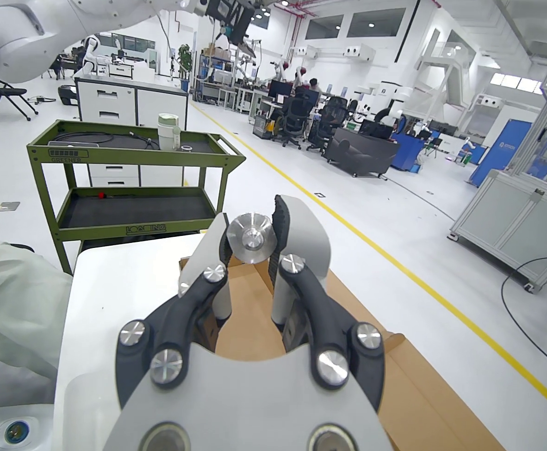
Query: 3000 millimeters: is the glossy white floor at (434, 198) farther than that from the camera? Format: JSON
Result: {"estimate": true}
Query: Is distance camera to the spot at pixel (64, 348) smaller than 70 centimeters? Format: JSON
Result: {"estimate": true}
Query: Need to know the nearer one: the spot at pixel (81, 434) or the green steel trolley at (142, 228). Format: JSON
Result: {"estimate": "spot at pixel (81, 434)"}
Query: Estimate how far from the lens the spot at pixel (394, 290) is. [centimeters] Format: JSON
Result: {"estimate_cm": 167.8}
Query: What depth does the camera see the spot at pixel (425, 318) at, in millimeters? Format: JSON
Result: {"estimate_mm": 1523}
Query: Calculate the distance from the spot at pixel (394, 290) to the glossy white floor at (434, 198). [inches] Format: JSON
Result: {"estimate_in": 132.0}
